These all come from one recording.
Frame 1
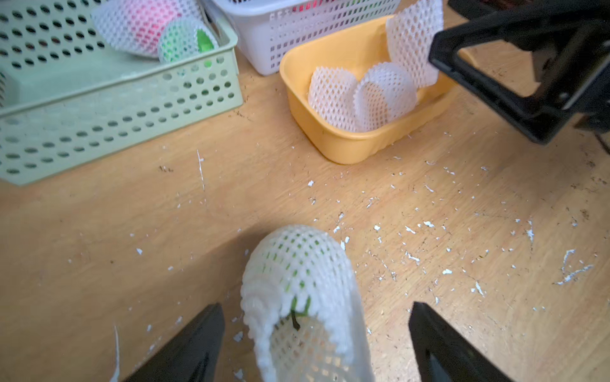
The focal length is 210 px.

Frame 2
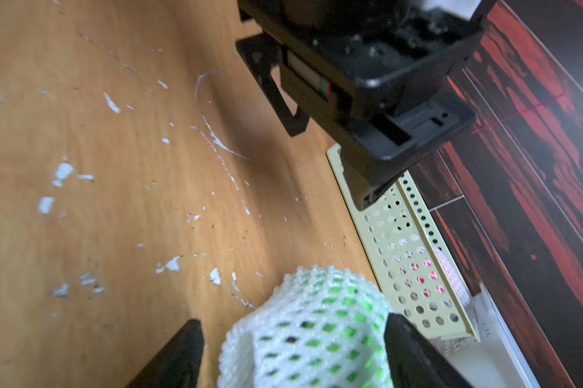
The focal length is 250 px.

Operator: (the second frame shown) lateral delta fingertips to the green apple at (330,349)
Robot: 0.6 inches right
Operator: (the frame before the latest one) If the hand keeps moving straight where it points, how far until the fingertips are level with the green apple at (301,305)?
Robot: around 0.7 inches
